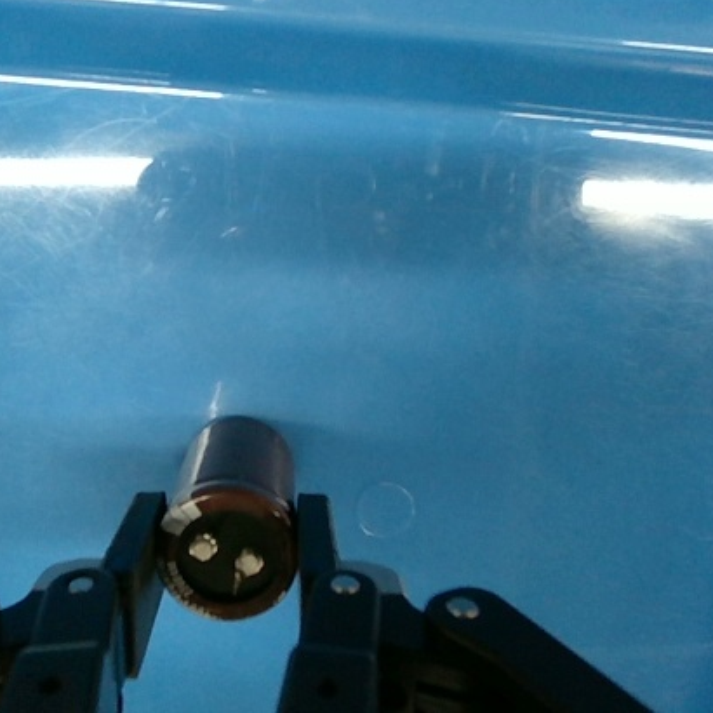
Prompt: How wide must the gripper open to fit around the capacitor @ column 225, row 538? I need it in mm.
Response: 27 mm

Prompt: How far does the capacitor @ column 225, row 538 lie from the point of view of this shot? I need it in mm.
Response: 139 mm

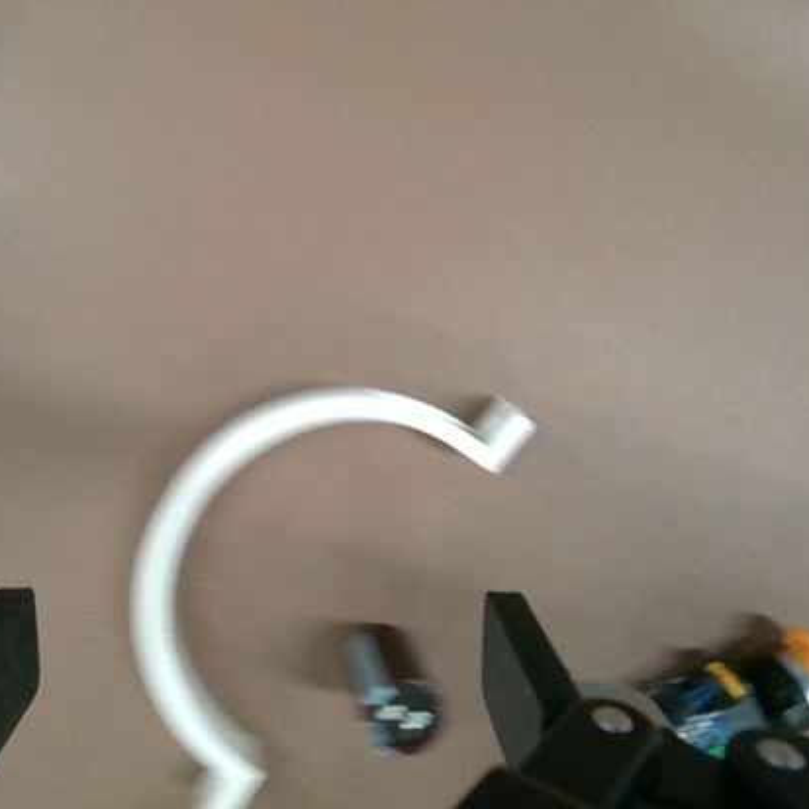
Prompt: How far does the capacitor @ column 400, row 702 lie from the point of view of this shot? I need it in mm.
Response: 268 mm

